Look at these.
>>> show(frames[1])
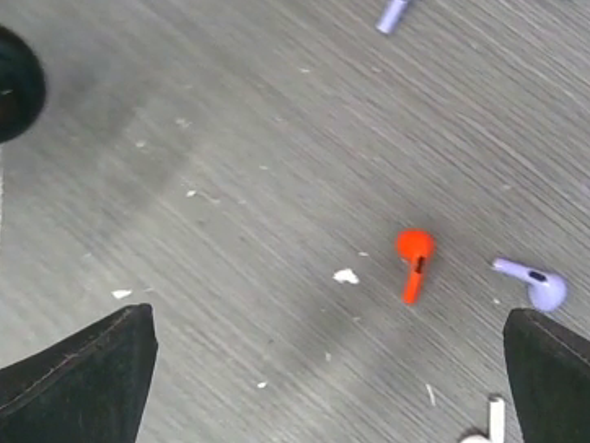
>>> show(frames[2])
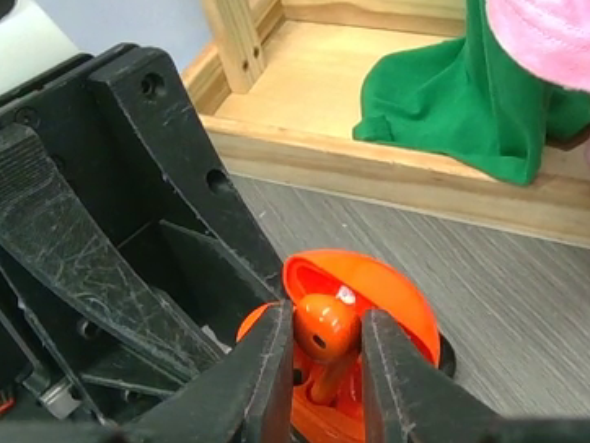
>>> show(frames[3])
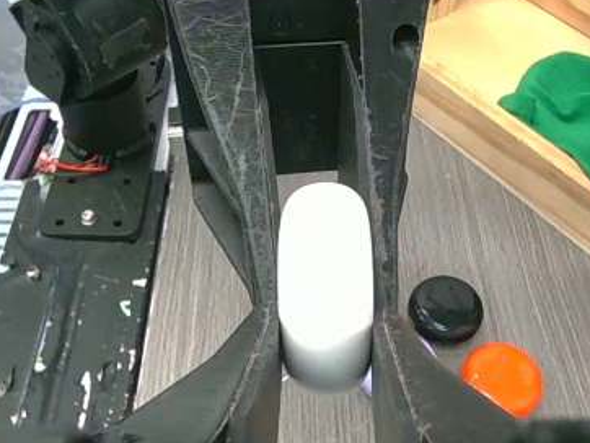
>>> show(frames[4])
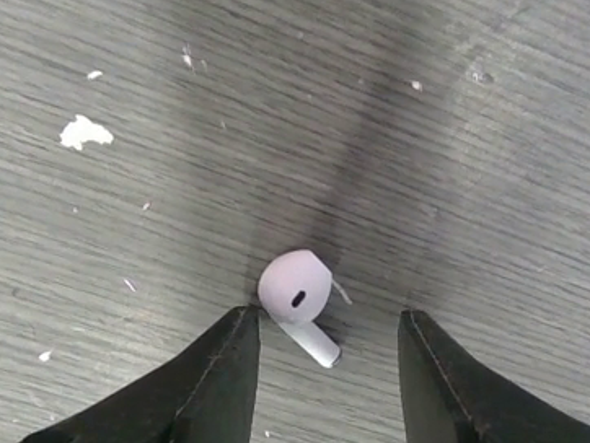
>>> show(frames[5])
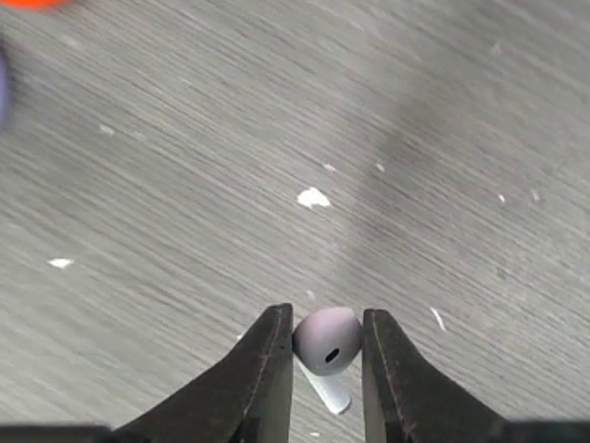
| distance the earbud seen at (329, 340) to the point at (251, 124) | 11.4 centimeters. |
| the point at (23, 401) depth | 27.9 centimeters. |
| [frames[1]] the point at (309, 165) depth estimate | 29.7 centimeters. |
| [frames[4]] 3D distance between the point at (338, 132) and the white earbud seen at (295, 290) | 3.7 centimeters. |
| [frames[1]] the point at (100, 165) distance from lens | 31.4 centimeters. |
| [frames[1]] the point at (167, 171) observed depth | 30.8 centimeters. |
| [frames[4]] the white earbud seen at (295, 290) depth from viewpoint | 14.3 centimeters. |
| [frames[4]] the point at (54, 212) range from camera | 14.3 centimeters. |
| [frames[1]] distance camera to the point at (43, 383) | 10.0 centimeters. |
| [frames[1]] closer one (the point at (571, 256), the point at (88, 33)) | The point at (571, 256). |
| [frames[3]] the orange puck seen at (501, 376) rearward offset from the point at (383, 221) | 20.6 centimeters. |
